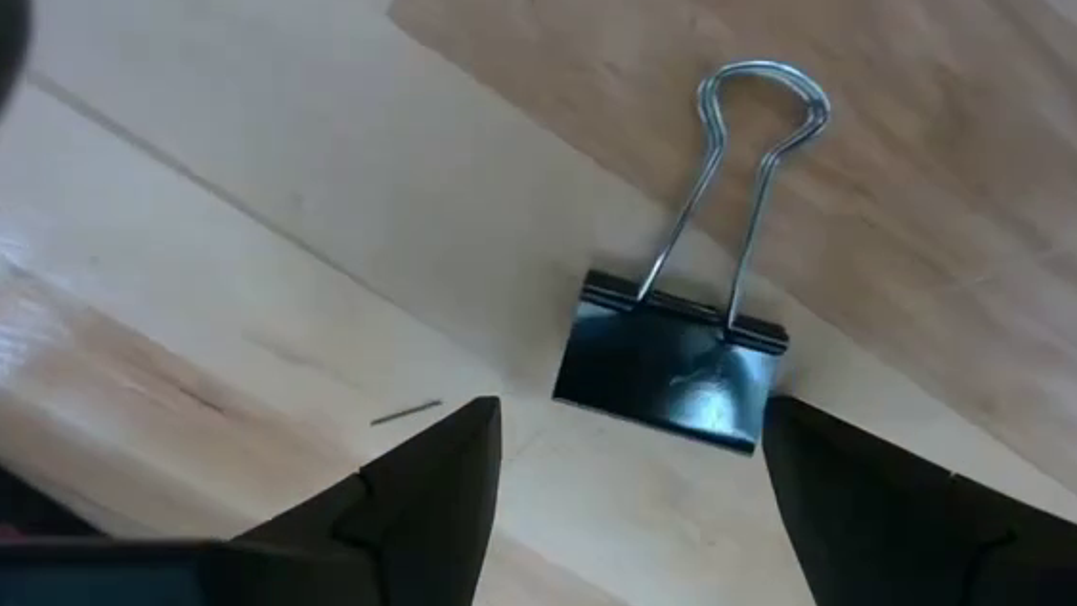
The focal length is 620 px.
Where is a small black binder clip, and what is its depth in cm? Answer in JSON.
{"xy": [668, 364], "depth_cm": 9.7}
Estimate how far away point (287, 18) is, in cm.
8.2
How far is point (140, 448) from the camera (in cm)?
14.4
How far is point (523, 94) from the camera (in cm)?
8.2
